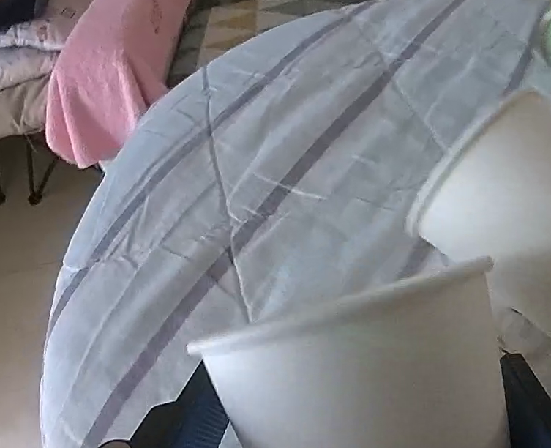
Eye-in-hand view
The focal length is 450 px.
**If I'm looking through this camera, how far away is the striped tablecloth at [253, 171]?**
8 inches.

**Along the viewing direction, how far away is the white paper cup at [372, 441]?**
3 inches.

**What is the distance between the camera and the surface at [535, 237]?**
5 inches.

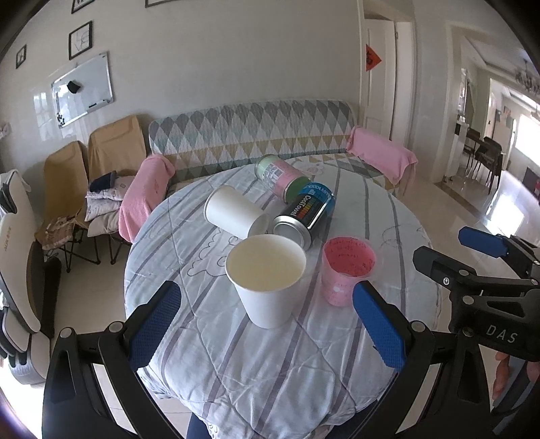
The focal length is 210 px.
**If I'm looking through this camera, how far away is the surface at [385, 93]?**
78 inches.

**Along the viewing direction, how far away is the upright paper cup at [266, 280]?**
6 inches.

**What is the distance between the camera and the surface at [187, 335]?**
8 inches.

